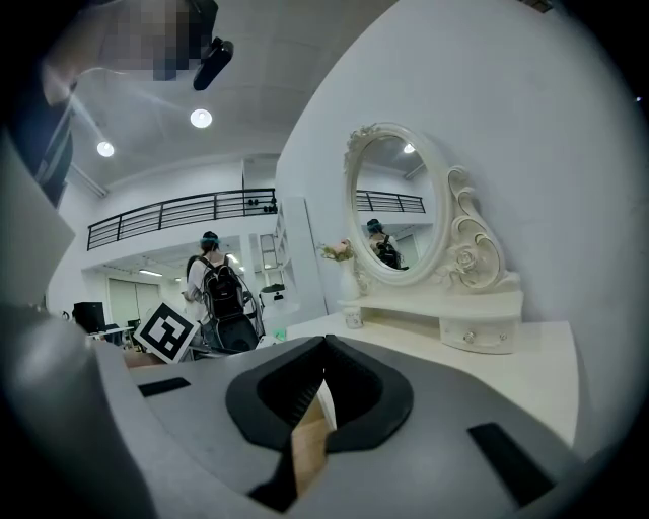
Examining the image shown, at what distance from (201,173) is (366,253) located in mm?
4970

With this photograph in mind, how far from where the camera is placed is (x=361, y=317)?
22.41 inches

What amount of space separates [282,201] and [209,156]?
3807 mm

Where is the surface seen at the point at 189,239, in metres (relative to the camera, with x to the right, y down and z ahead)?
(-2.968, -0.414, 2.683)

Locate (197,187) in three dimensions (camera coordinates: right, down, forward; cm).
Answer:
(-337.1, -188.8, 312.3)

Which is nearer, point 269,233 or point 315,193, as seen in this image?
point 315,193

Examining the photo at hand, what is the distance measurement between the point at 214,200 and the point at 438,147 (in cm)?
421.8

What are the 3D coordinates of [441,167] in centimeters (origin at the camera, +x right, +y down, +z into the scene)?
(31.4, -24.6, 32.0)

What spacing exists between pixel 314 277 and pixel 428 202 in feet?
3.82

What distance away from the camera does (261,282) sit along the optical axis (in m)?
3.22

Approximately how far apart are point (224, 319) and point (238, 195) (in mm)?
3422

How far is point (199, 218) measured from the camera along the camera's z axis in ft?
9.60

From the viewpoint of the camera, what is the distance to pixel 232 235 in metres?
3.00

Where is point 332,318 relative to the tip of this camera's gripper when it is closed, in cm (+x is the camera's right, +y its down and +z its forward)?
(4.3, 27.9, 70.7)

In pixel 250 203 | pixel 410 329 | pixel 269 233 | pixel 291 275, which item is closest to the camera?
pixel 410 329

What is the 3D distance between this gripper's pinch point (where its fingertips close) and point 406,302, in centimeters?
44.0

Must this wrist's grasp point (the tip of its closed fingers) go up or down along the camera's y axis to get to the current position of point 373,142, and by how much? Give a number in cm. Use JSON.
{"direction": "up", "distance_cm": 55.1}

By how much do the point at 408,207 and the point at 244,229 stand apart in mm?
3359

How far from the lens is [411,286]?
0.49 meters

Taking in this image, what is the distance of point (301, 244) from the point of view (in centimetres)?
145.7

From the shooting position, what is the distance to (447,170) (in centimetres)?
30.8

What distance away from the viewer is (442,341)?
0.955 ft

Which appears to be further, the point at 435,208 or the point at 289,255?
the point at 289,255

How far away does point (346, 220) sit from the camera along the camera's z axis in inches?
31.45

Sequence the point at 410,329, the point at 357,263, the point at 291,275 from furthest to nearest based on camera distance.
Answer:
1. the point at 291,275
2. the point at 357,263
3. the point at 410,329

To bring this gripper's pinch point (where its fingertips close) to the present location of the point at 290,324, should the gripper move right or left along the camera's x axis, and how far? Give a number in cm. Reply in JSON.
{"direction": "left", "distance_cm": 30.3}

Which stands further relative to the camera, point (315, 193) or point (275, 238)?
point (275, 238)
